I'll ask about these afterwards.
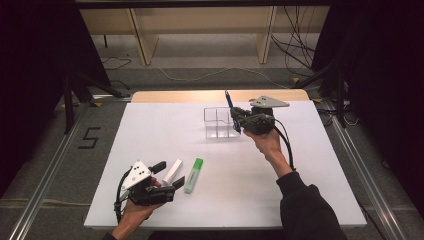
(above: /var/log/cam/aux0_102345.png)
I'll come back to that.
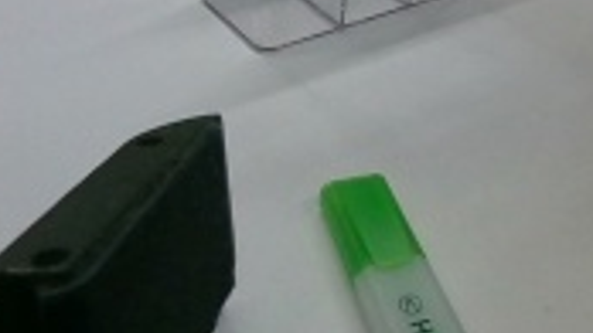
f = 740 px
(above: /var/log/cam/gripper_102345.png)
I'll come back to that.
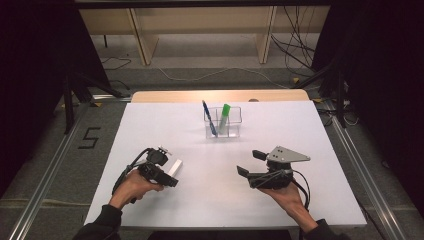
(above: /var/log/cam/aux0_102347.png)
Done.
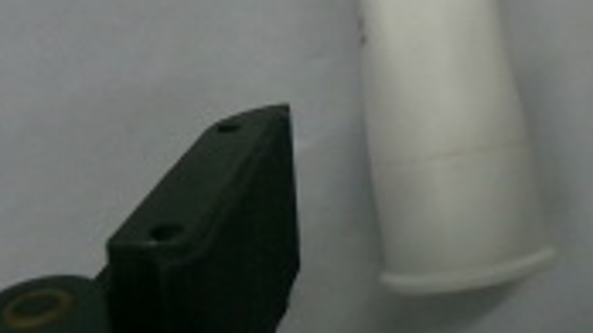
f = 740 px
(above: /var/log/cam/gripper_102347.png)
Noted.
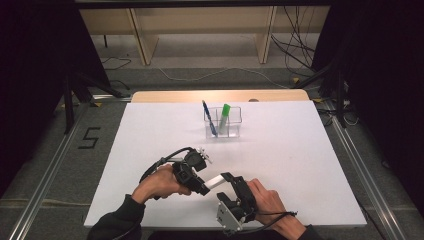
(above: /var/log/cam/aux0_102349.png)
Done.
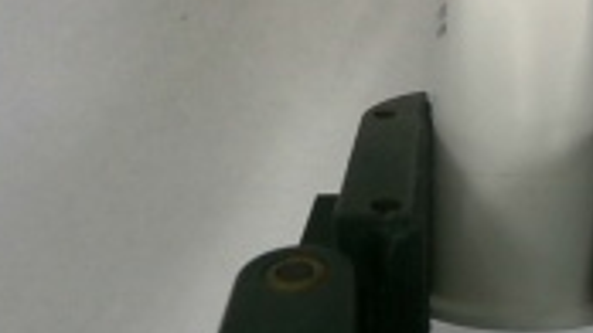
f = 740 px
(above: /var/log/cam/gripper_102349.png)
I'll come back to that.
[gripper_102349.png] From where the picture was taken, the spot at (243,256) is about 17.7 cm away.
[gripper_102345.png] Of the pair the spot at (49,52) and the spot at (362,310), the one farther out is the spot at (49,52).
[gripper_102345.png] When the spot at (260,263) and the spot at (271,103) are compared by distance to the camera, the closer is the spot at (260,263).
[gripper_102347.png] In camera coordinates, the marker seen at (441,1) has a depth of 10.3 cm.
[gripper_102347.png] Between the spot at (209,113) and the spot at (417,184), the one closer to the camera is the spot at (417,184).
